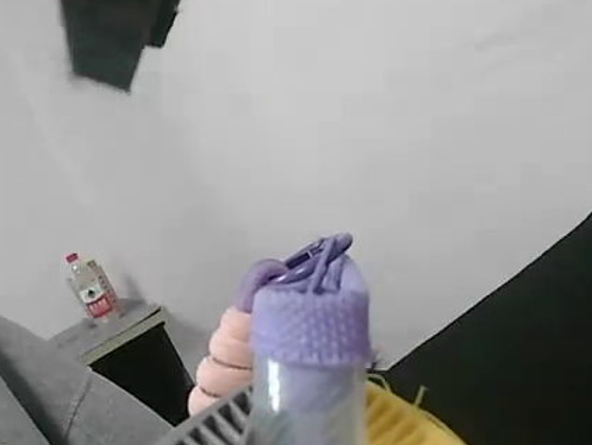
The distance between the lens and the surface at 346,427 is 105 mm.
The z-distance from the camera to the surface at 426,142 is 897 mm.
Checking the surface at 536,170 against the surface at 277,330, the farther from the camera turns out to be the surface at 536,170.
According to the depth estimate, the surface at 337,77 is 952 mm from the camera.
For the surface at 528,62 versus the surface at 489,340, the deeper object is the surface at 528,62.
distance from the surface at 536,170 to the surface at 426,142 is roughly 163 mm
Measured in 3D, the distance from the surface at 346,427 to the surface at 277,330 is 20 mm.
